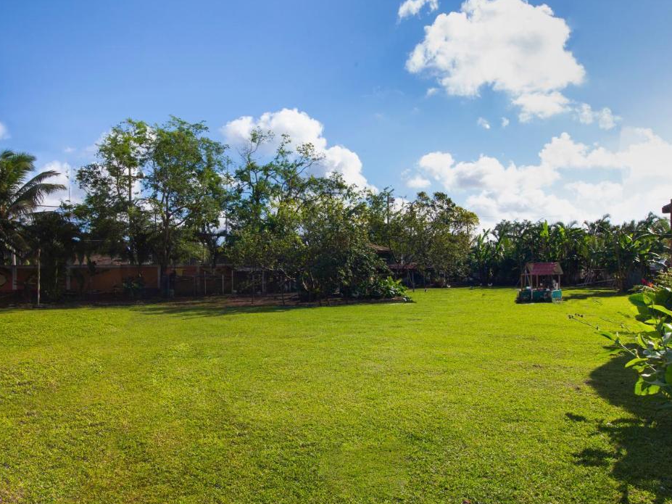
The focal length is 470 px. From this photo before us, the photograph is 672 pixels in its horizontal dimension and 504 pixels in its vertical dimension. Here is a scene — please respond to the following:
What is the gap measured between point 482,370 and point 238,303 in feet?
51.8

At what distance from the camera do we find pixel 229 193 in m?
29.1

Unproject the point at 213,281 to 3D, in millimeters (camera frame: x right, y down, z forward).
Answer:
(-7486, 1818, 28494)

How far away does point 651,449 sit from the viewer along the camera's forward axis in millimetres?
3922

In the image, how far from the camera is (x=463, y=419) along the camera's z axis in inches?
184

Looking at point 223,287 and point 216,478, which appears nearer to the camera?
point 216,478

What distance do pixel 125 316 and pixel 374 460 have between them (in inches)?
506

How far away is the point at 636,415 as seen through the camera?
186 inches

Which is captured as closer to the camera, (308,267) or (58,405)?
(58,405)

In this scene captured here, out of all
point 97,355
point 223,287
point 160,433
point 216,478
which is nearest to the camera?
point 216,478

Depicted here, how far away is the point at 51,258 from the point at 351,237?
1385 cm

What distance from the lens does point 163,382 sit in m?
6.38

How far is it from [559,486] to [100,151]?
25885 mm

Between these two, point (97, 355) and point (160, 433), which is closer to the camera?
point (160, 433)

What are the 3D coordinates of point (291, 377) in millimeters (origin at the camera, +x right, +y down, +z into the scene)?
(-631, 1739, 6496)

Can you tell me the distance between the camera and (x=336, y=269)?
2026 centimetres

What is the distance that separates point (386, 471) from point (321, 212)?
17.9m

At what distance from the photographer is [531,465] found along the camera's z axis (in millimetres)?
3657

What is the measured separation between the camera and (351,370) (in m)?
6.84

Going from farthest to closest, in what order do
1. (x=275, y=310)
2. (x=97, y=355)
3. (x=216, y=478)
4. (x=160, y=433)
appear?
(x=275, y=310), (x=97, y=355), (x=160, y=433), (x=216, y=478)

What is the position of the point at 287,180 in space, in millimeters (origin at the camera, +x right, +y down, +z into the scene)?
(-3485, -5051, 33582)

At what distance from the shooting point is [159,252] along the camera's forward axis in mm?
25151

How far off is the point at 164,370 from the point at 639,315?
6341mm
